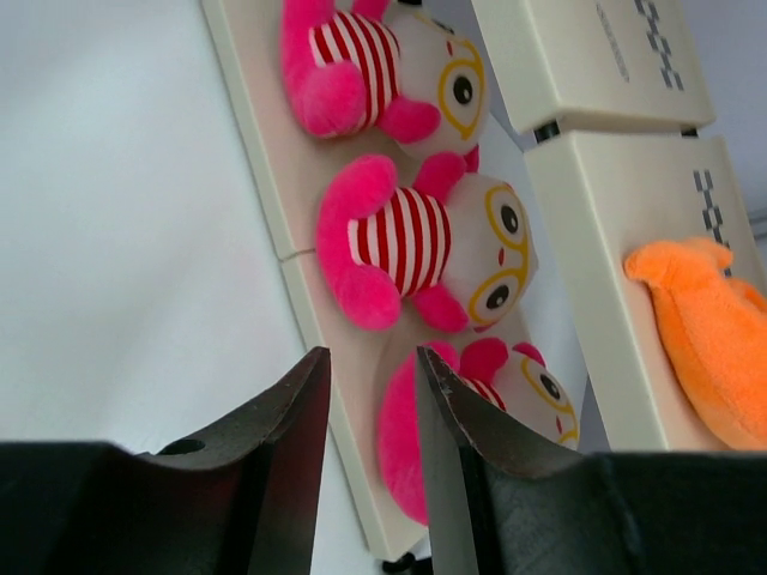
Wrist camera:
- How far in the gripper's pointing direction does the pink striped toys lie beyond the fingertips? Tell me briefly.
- Roughly 146 millimetres ahead of the tips.
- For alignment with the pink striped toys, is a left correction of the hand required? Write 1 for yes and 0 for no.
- 0
